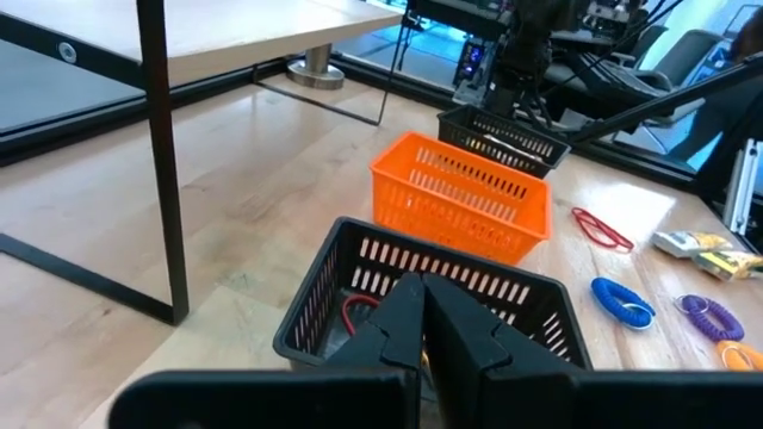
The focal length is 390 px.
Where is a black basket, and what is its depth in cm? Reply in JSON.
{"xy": [467, 136], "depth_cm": 47.1}
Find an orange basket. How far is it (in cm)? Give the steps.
Pixel: (444, 213)
Opposite edges: (371, 169), (549, 229)
Size in the image = √((549 − 371)² + (229 − 169)²) = 188 px
True size ≈ 15.0 cm
Depth = focal length × true size / size in the image = 390 × 15.0 / 188 = 31.1 cm
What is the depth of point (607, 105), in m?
0.825
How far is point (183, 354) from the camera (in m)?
0.211
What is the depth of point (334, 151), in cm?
45.7
